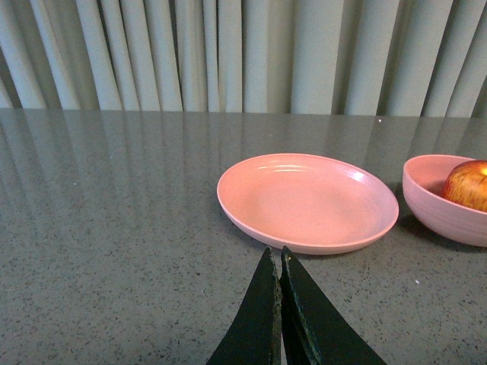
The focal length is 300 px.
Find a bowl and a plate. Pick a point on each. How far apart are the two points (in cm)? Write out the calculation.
Bowl: pixel (440, 217), depth ≈ 26.8 cm
Plate: pixel (304, 201), depth ≈ 34.9 cm
Offset in the image plane ≈ 10.6 cm
Depth offset = 34.9 - 26.8 = 8.1 cm
Total distance = √(offset in the image plane² + depth offset²) = √(10.6² + 8.1²) = 13.3 cm
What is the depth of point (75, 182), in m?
0.392
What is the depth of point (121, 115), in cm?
66.5
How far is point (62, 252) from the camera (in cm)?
27.5
